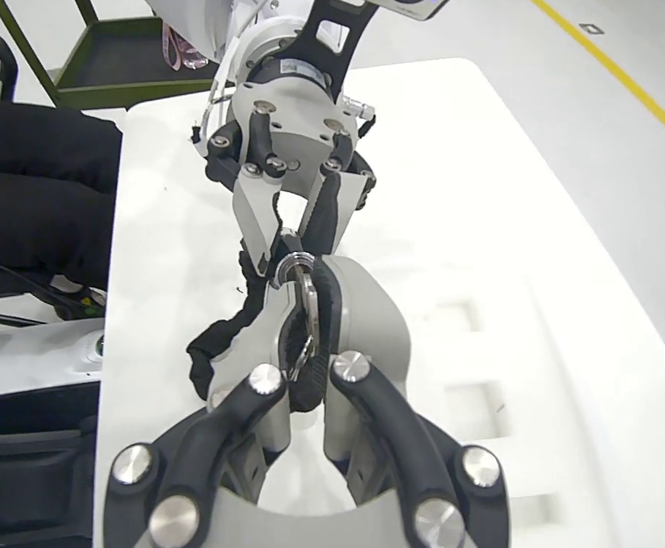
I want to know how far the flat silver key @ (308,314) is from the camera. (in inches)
approx. 4.3 inches
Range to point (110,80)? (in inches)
approx. 35.9 inches
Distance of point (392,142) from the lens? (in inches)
approx. 20.7 inches
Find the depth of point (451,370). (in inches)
approx. 13.1 inches
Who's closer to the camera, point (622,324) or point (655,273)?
point (622,324)
